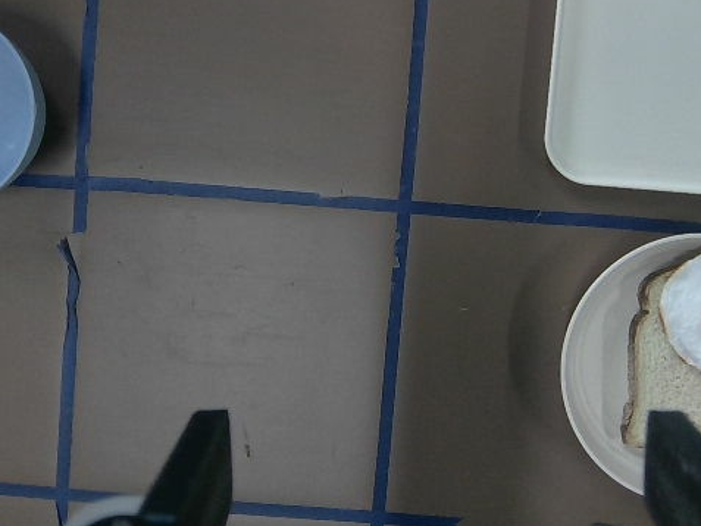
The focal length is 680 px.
* **Gripper-view vertical move to the tray at pixel [697, 78]:** up
* **Euclidean distance to the plate at pixel [592, 370] from fingertips (metres):** 0.381
* **remaining stroke from fingertips to the tray at pixel [697, 78] (metres):** 0.354
* **left or right from the fingertips to the tray at pixel [697, 78]:** right
